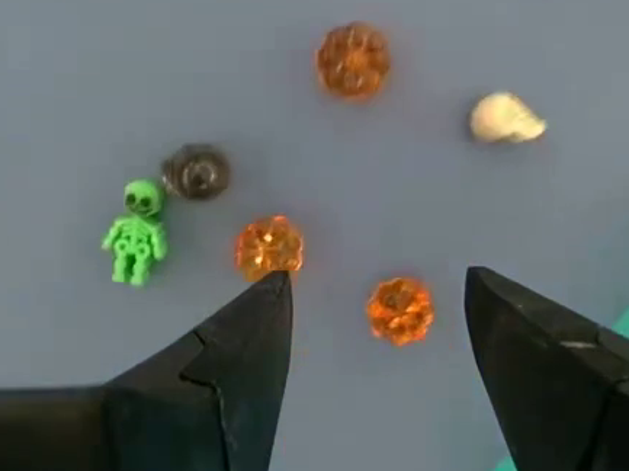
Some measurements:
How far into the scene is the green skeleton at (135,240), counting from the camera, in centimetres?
15.0 centimetres
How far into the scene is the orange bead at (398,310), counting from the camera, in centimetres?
16.8 centimetres
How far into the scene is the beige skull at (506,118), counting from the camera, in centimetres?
15.4 centimetres
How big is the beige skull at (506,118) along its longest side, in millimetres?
23 millimetres
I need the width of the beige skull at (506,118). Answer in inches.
0.6 inches
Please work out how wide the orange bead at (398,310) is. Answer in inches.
0.9 inches
